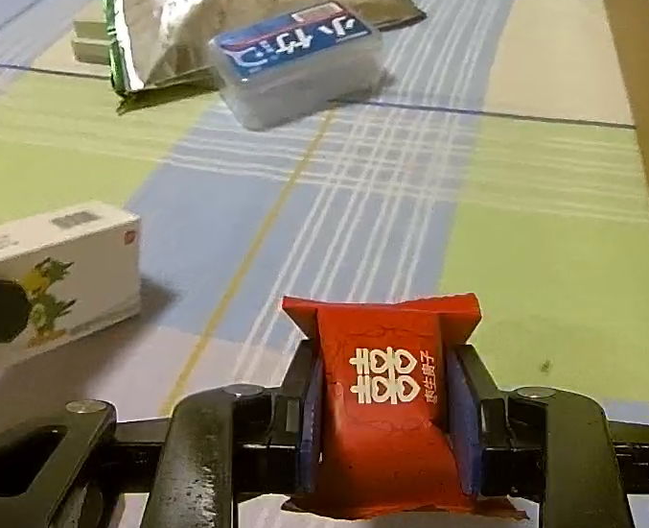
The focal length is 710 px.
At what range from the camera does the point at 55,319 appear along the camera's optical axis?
232mm

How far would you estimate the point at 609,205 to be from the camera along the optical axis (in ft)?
0.969

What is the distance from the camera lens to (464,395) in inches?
4.56

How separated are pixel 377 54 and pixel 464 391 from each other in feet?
0.939

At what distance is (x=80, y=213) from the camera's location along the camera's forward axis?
24.4 cm

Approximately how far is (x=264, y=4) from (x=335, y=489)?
0.329 metres

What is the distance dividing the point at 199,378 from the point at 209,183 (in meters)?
0.114

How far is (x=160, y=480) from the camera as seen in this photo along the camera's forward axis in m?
0.077

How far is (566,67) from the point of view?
1.257ft

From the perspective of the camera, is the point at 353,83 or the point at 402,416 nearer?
the point at 402,416

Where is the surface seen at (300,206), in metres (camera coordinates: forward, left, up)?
(0.311, 0.010, 0.025)

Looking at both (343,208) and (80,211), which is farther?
(343,208)

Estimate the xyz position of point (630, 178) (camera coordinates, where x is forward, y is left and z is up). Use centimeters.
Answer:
(30.8, -14.0, 3.8)

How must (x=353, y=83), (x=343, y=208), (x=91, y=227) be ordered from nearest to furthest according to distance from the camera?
(x=91, y=227) → (x=343, y=208) → (x=353, y=83)

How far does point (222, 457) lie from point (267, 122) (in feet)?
0.978

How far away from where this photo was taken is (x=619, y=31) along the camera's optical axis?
0.384m

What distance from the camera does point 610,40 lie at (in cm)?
40.5

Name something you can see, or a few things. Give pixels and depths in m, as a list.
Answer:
- red candy packet (388,395): 0.129 m
